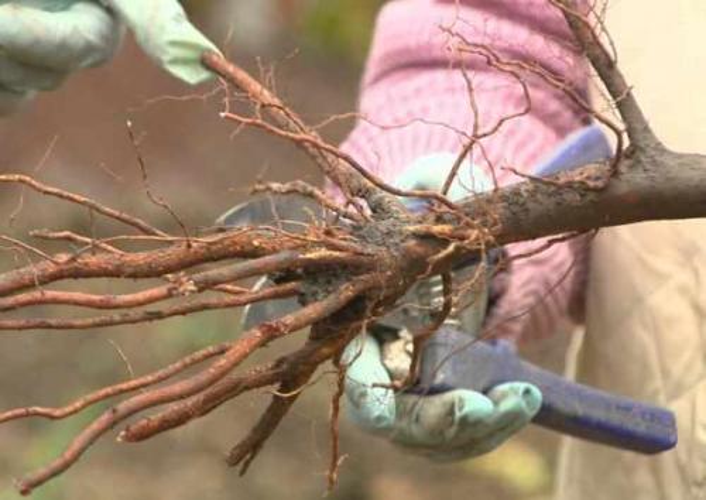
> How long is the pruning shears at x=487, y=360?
20.3 centimetres
